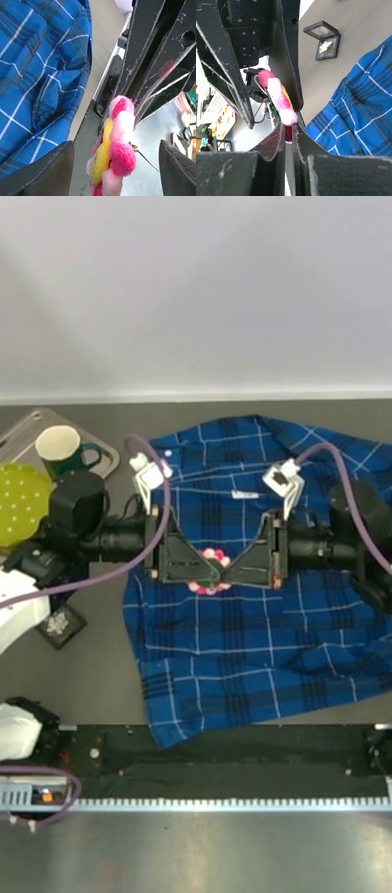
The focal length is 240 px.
What's the range from the camera to the brooch near column 111, row 145?
A. 35.9 cm B. 20.2 cm C. 11.4 cm
C. 11.4 cm
